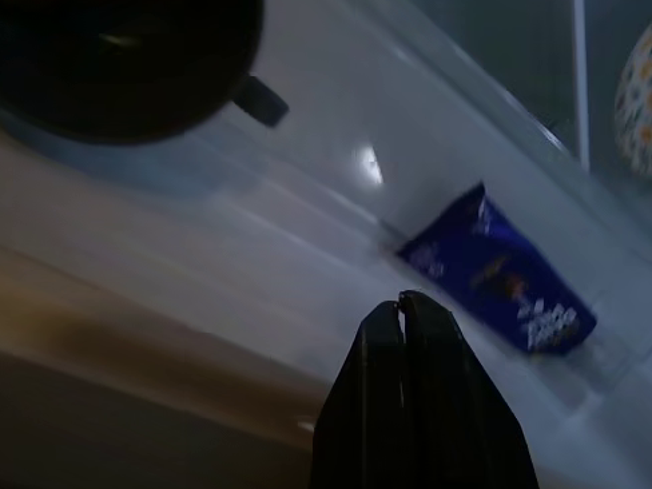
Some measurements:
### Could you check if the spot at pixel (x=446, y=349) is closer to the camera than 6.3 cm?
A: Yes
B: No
B

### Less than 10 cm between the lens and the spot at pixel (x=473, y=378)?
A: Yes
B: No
A

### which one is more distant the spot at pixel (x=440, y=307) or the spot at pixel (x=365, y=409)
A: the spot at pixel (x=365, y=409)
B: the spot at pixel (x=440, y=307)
B

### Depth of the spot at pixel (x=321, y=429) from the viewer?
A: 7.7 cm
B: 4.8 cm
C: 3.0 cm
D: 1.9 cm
A

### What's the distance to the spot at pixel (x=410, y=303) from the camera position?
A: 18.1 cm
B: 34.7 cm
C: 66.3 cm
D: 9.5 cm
D

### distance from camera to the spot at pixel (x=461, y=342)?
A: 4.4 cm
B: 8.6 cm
B

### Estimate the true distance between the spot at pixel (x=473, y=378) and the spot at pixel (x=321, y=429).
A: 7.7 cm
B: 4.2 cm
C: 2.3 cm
C

